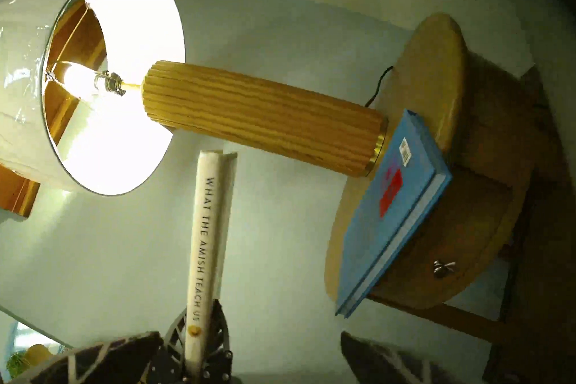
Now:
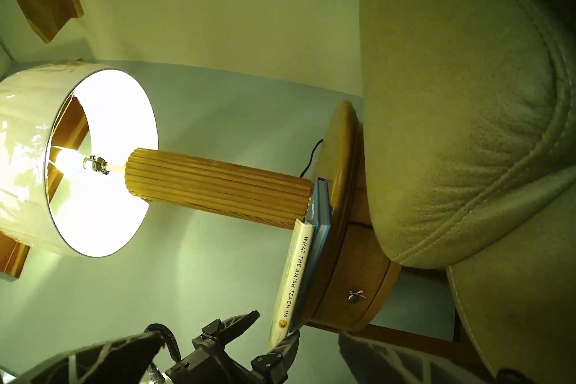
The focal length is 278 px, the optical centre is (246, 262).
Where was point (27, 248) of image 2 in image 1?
[36, 185]
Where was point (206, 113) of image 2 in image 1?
[242, 35]
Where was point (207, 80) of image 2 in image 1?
[245, 0]
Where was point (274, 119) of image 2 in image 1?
[323, 46]
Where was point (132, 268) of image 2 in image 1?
[151, 211]
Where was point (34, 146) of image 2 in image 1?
[31, 53]
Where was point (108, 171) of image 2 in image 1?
[124, 91]
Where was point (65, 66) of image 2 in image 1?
out of view
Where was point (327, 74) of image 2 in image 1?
[386, 4]
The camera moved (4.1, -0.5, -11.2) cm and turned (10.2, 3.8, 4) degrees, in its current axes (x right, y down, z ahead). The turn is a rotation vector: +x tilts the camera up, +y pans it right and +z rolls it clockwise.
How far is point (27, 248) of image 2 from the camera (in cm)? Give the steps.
Same point in image 1: (36, 185)
Lens distortion: too large to triangulate
Depth ≈ 96.7 cm
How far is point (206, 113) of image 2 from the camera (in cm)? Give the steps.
Same point in image 1: (242, 35)
Lens distortion: too large to triangulate
Depth ≈ 115.8 cm
